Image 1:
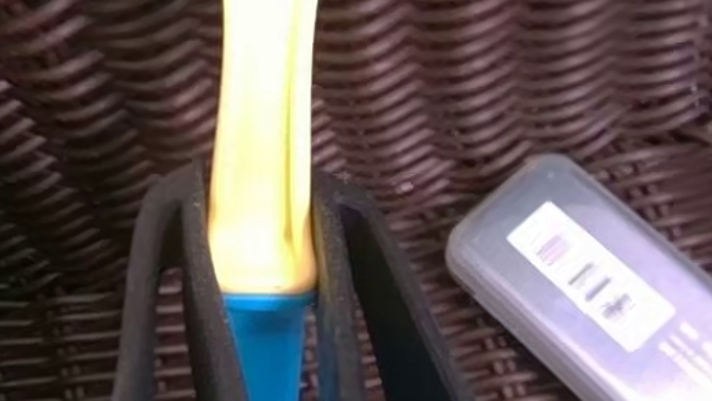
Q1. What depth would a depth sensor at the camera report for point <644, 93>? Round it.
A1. 0.22 metres

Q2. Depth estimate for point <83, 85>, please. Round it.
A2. 0.17 metres

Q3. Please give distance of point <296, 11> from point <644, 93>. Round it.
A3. 0.13 metres

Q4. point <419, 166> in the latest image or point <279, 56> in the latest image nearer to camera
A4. point <279, 56> in the latest image

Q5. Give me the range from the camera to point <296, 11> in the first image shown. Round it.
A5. 0.11 metres

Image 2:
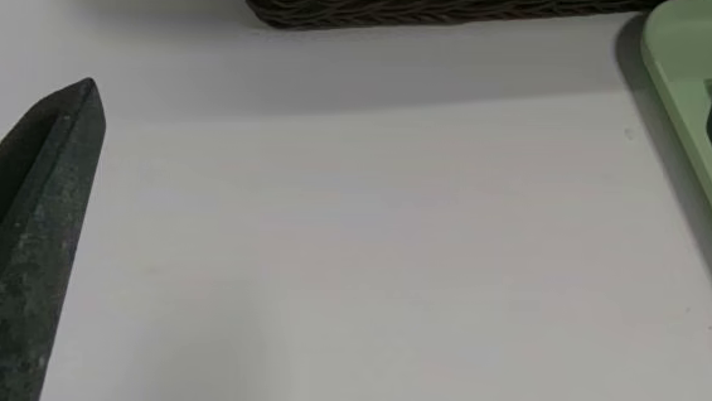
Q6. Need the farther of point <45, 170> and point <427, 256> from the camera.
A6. point <427, 256>

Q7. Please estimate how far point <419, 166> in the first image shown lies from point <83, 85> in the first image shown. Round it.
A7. 0.09 metres

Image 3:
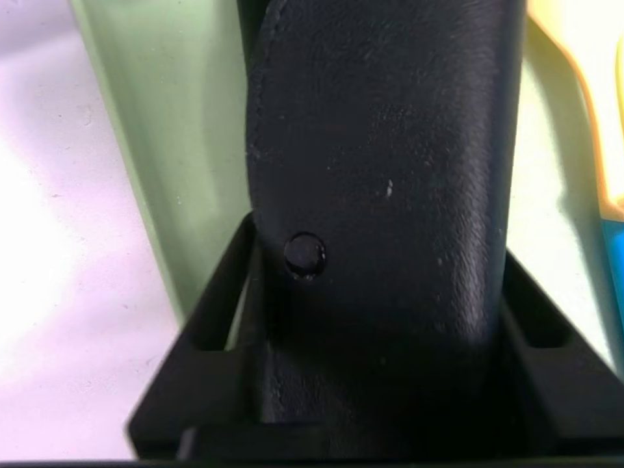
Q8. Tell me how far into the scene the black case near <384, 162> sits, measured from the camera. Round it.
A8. 0.08 metres

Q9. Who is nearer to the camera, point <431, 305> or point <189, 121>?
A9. point <431, 305>

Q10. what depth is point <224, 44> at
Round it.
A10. 0.12 metres

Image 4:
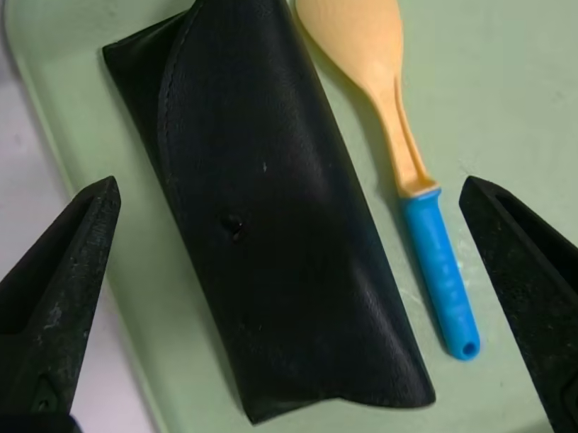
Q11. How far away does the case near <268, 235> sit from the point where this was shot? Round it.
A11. 0.16 metres

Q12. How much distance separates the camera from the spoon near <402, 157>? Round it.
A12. 0.19 metres

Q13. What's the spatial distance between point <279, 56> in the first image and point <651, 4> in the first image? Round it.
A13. 0.11 metres

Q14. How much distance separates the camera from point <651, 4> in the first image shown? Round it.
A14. 0.19 metres

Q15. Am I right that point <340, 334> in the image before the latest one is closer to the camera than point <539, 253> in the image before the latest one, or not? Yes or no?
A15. yes

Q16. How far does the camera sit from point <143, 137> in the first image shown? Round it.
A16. 0.19 metres

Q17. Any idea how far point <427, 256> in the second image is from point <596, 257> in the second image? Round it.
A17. 0.06 metres

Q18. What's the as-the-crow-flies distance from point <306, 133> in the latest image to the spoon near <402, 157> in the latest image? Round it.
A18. 0.05 metres

